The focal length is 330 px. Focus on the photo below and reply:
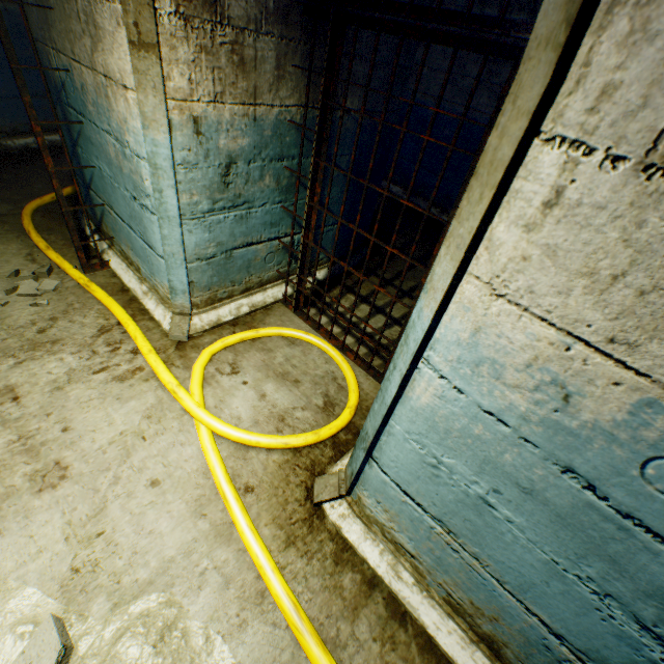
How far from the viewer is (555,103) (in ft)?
2.07

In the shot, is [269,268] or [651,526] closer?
[651,526]

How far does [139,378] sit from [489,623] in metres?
2.38

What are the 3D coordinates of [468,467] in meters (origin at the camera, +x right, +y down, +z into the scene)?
(0.46, 0.46, 1.12)

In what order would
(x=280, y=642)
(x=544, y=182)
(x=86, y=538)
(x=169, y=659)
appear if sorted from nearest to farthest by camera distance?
(x=544, y=182) → (x=169, y=659) → (x=280, y=642) → (x=86, y=538)

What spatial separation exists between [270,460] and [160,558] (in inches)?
27.8

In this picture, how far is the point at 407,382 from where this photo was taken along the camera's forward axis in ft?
3.88

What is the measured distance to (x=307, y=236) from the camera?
2.64 m

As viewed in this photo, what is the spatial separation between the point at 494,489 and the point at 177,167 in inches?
89.0

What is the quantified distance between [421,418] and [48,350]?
103 inches

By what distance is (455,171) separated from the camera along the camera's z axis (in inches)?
210

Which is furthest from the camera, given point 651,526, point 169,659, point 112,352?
point 112,352

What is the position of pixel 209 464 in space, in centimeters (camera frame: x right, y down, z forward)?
(-72, 77, 193)

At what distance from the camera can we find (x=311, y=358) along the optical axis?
276cm

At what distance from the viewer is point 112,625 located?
138cm

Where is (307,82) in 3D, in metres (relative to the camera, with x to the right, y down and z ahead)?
(-0.15, -1.56, 2.07)

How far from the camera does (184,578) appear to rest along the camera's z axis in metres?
1.56

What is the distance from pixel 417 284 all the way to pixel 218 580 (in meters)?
3.36

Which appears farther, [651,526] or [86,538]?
[86,538]

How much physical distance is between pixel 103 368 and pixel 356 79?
282 centimetres

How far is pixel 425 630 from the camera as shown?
157cm

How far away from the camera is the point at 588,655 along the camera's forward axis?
1.07 metres
